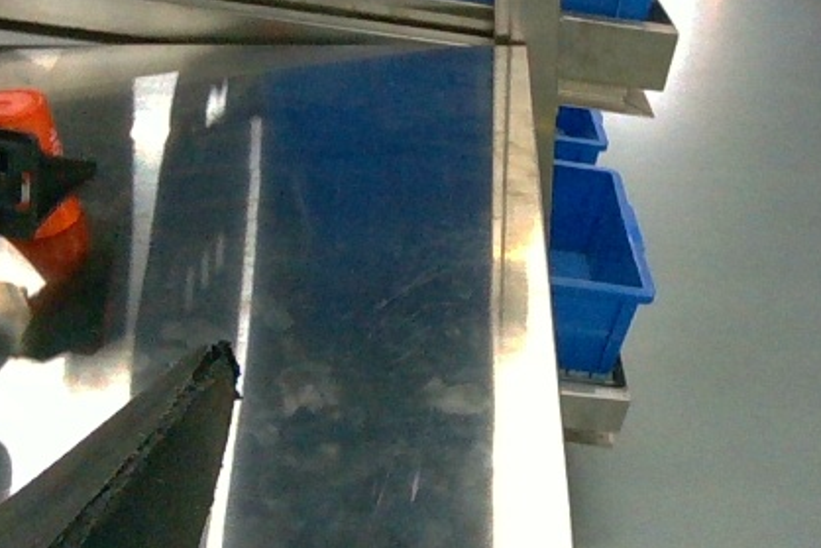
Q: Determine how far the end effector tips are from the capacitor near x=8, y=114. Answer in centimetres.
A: About 45.0 centimetres
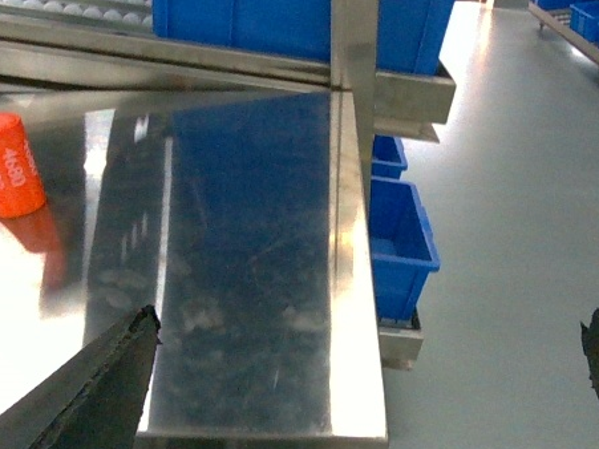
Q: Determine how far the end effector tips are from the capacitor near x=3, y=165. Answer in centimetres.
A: About 44.9 centimetres
